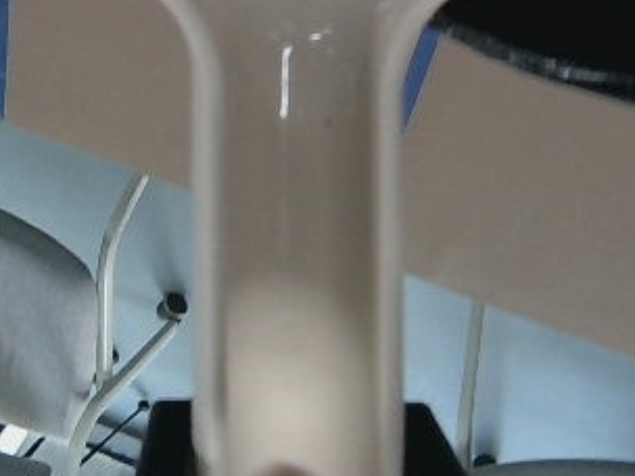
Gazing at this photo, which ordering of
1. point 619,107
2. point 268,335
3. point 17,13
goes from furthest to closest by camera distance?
point 17,13 > point 619,107 > point 268,335

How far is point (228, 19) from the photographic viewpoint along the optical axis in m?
0.139

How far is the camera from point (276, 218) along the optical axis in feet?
0.455

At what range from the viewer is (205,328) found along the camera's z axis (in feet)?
0.457

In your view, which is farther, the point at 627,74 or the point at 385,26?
the point at 627,74

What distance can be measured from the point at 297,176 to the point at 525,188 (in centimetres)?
38.1

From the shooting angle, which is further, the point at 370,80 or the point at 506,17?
the point at 506,17

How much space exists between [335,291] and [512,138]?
36.7 centimetres

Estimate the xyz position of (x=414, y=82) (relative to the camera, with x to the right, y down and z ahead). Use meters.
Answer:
(0.047, -0.077, 0.483)

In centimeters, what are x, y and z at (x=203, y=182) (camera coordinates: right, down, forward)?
(-1.7, -0.8, 14.0)

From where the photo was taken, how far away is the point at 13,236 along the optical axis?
1096mm

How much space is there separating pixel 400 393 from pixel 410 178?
0.380 m

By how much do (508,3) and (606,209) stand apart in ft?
0.548

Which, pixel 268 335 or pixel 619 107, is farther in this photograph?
pixel 619 107

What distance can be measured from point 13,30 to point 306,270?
0.434 m

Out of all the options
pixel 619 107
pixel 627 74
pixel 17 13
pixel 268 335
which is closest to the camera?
pixel 268 335

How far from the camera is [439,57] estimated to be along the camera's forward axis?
18.59 inches

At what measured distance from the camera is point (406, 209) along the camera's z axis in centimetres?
52.7

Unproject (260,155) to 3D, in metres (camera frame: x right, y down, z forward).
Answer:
(-0.008, -0.012, 0.139)

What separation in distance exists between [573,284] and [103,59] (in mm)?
280

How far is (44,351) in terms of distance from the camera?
1163mm

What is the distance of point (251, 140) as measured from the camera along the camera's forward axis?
0.139 metres

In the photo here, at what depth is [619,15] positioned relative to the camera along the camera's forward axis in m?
0.363
